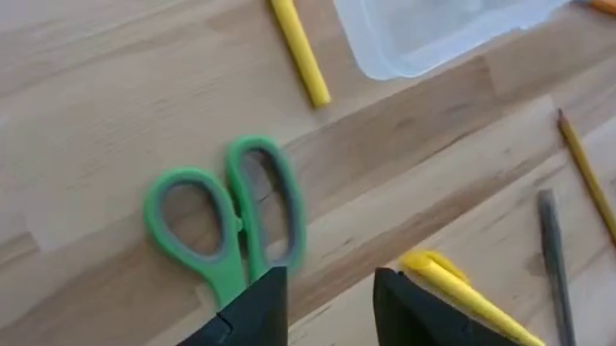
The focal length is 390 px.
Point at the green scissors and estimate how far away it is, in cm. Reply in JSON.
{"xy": [218, 265], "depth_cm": 18.4}
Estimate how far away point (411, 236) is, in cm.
23.7
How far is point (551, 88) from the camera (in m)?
0.28
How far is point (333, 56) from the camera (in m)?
0.21
